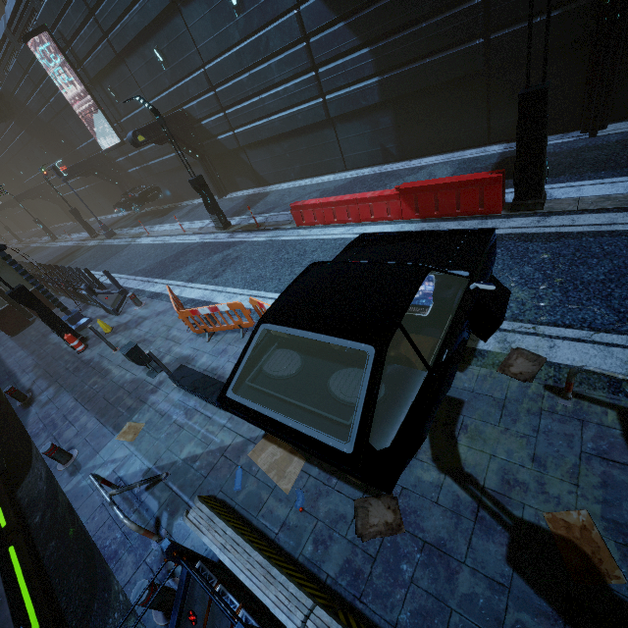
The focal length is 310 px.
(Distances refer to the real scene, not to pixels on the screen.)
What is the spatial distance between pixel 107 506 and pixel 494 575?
589 cm

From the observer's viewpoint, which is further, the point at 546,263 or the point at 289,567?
the point at 546,263

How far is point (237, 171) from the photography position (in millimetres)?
18688

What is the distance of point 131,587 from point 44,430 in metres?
5.57

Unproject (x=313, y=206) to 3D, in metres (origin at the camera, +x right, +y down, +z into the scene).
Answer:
(-0.02, -3.72, 10.86)

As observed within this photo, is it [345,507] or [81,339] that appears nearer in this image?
[345,507]

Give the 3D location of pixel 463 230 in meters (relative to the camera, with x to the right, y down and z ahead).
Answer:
(2.22, -1.25, 4.66)

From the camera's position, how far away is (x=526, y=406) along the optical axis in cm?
421

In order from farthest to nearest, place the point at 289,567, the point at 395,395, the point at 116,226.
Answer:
the point at 116,226, the point at 289,567, the point at 395,395

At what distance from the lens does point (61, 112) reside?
24547 mm

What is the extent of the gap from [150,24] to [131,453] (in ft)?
62.6

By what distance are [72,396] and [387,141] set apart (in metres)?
14.1

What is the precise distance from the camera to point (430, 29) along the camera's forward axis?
9750 mm

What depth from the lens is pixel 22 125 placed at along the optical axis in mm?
29203

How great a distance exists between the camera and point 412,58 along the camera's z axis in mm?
10469

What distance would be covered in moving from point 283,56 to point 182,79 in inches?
285

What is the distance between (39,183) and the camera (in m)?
37.8

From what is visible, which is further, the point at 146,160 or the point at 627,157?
the point at 146,160

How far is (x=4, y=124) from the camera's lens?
31.1 meters

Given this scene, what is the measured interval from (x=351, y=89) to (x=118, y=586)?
15.4 meters

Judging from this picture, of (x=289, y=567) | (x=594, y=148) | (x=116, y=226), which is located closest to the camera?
(x=289, y=567)

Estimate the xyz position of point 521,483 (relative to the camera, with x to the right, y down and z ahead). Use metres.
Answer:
(2.39, 1.95, 3.62)

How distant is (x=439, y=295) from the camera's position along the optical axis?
3768 mm
